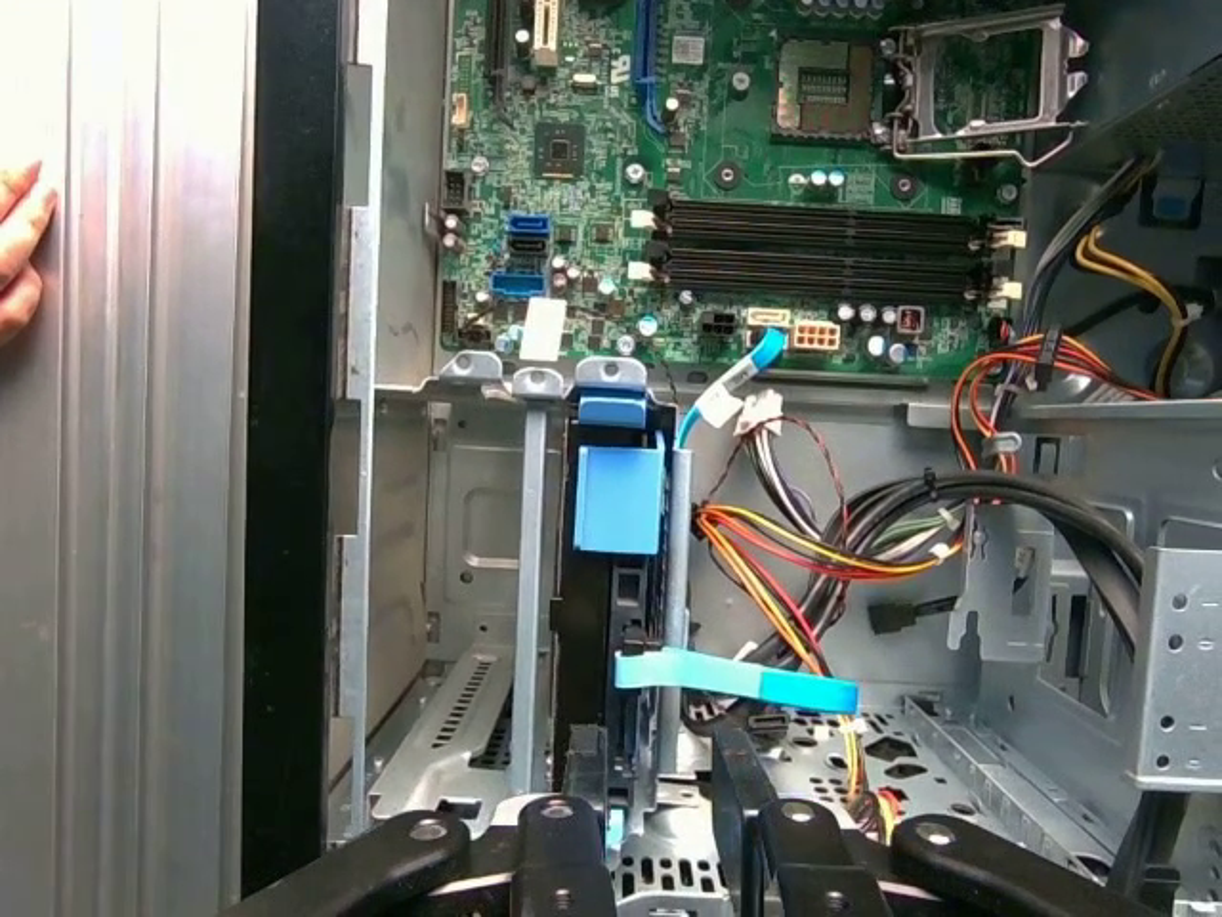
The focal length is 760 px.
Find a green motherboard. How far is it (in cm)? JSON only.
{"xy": [764, 172], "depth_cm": 32.3}
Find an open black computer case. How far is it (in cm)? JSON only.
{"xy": [302, 383], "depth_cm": 17.1}
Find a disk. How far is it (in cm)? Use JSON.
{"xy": [615, 501], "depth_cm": 18.9}
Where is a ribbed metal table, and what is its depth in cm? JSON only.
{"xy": [155, 480], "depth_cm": 35.4}
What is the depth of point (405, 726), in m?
0.272
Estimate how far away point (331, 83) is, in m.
0.166
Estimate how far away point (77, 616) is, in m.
0.358
